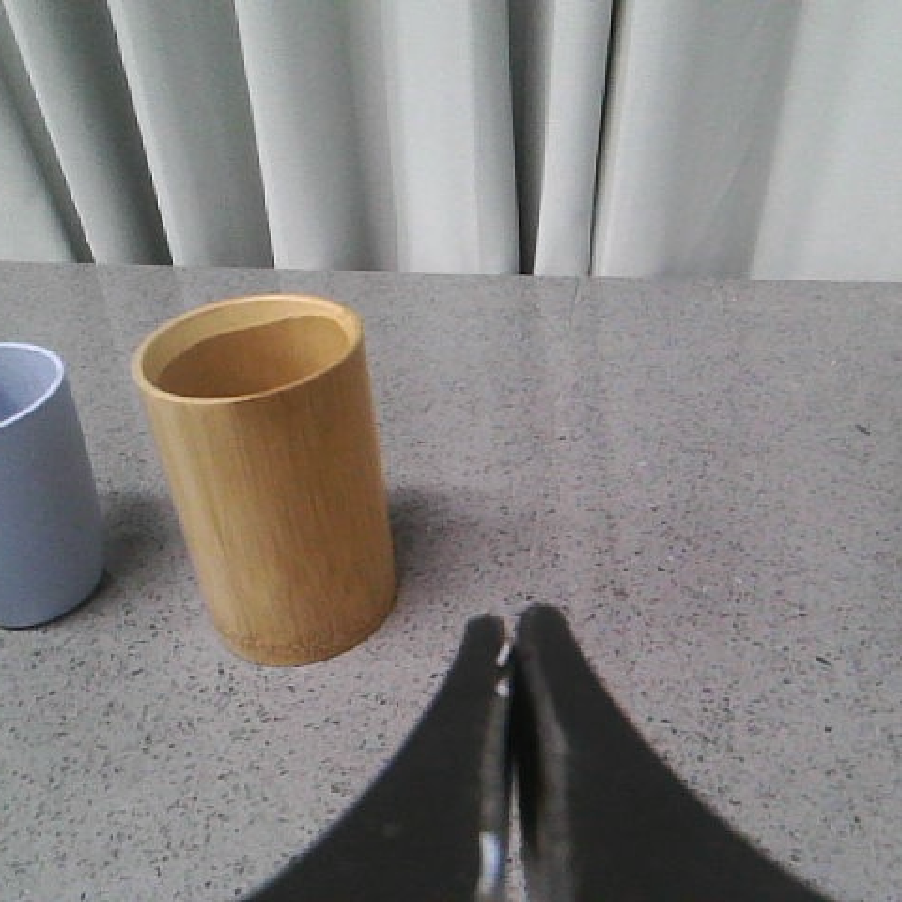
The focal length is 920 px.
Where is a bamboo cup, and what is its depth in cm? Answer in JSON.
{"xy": [258, 433], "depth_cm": 31.1}
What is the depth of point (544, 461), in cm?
49.0
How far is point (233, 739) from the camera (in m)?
0.348
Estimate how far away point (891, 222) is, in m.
0.642
